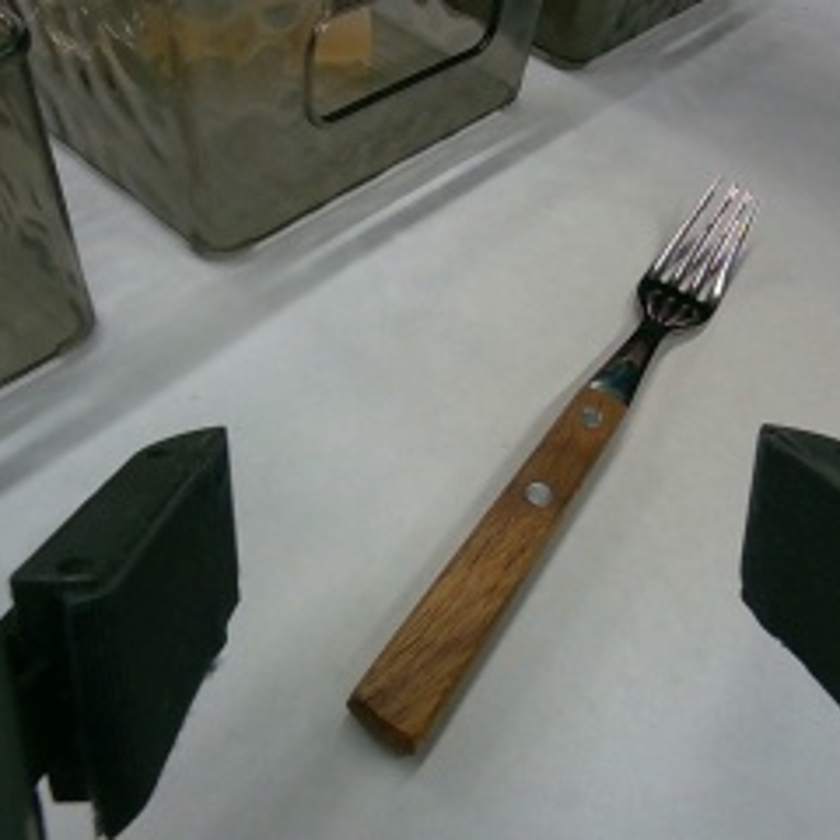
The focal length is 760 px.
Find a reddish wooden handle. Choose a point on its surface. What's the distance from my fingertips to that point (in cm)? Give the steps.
Where the fingertips would meet: pixel (494, 471), depth: about 11.4 cm
Reddish wooden handle: pixel (400, 698), depth: about 14.3 cm
Ahead = object depth - fingertip depth = 14.3 - 11.4 = 2.9 cm
Right of the fingertips: about -1.5 cm
Down from the fingertips: about 4.5 cm
Distance = sqrt(ahead^2 + right^2 + down^2) = sqrt(2.9^2 + (-1.5)^2 + 4.5^2) = 5.6 cm
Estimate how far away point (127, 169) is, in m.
0.218
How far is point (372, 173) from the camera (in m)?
0.246
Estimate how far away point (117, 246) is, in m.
0.216
